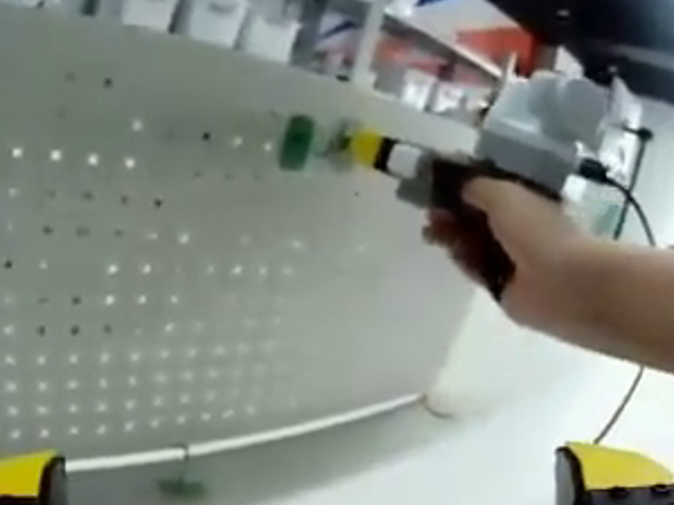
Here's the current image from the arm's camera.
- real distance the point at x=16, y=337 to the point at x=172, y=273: 12.9 cm
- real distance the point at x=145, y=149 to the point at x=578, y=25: 480.3 cm
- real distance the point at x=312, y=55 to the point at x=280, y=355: 291.4 cm
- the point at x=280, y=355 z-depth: 45.4 cm
